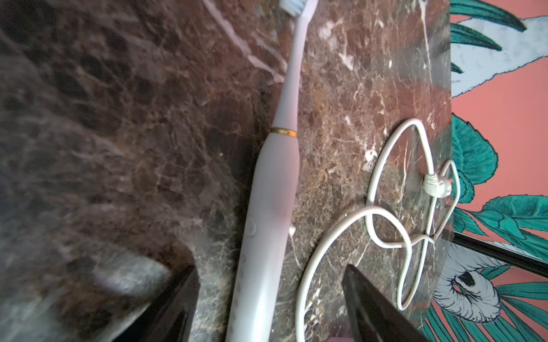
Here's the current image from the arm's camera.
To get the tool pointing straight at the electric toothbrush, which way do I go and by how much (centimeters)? Jog 0.4 cm to the right and 4.6 cm up.
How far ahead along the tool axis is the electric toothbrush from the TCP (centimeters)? 1.8 cm from the fingertips.
